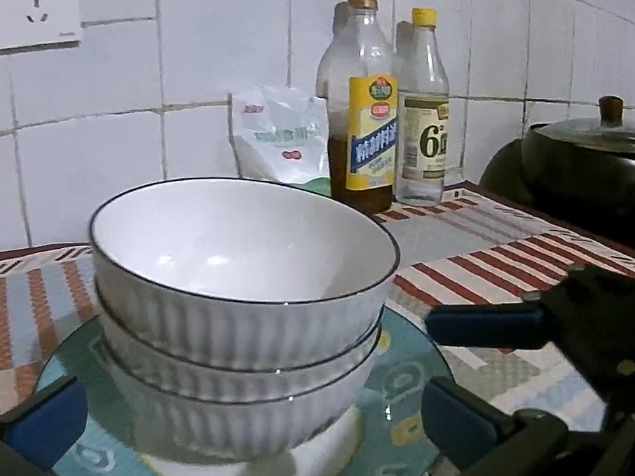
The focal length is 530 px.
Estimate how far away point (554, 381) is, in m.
0.297
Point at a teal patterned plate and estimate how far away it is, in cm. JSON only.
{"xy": [405, 395], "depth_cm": 24.5}
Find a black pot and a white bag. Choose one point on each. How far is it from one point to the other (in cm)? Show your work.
Black pot: pixel (608, 163), depth ≈ 54.3 cm
White bag: pixel (282, 135), depth ≈ 56.6 cm
Gap in the image plane ≈ 42.1 cm
Depth gap = 56.6 - 54.3 = 2.3 cm
Distance = sqrt(gap in the image plane^2 + depth gap^2) = sqrt(42.1^2 + 2.3^2) = 42.2 cm
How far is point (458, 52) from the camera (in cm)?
66.4
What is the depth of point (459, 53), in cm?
66.7
